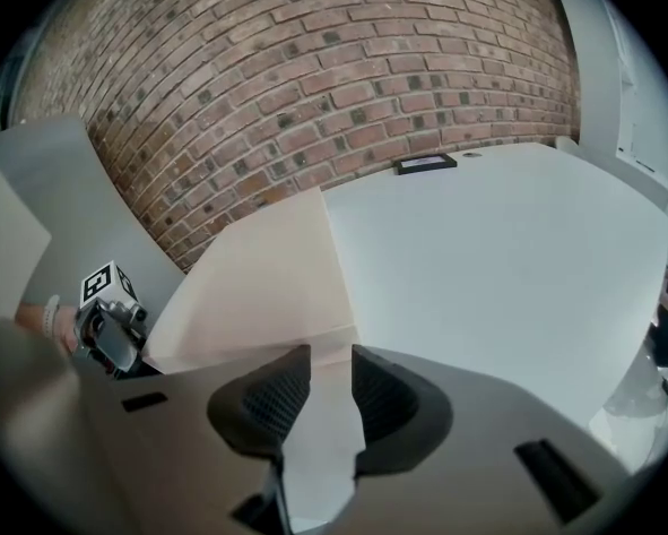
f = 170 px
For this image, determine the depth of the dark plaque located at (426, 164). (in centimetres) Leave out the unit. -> 37.7
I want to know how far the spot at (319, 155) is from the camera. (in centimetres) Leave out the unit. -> 44.3
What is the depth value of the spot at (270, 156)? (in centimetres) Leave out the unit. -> 42.6
